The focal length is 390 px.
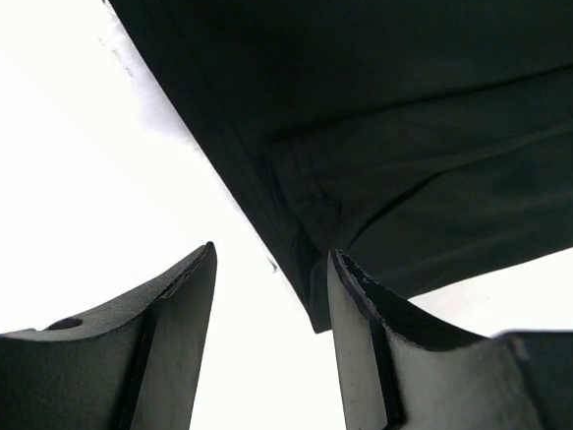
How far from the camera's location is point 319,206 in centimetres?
19.9

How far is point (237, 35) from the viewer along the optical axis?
0.496 feet

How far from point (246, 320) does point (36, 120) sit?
0.548 feet

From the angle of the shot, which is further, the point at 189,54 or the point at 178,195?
the point at 178,195

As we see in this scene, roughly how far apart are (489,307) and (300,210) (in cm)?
18.2

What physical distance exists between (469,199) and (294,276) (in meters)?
0.106

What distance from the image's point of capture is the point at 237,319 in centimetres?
25.7

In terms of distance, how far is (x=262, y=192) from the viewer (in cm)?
19.4

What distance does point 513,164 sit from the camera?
19.9cm

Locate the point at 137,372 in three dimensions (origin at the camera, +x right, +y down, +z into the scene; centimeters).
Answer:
(-2.9, 3.0, 7.4)

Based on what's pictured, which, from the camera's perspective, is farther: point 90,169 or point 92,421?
point 90,169

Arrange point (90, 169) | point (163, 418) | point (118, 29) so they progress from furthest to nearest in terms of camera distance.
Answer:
point (90, 169) → point (118, 29) → point (163, 418)

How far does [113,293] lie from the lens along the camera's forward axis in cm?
22.9

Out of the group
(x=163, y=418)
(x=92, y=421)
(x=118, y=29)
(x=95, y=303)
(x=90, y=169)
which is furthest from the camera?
(x=95, y=303)

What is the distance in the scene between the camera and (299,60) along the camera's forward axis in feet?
0.523

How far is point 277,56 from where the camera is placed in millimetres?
158

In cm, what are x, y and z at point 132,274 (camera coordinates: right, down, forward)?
(-8.9, 3.4, 22.2)

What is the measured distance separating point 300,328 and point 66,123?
0.627 feet

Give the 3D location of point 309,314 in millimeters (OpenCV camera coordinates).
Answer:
(14, 62, 243)

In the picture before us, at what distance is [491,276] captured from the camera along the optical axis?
26.3 centimetres

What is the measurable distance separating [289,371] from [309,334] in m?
0.047

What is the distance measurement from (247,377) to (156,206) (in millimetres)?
171
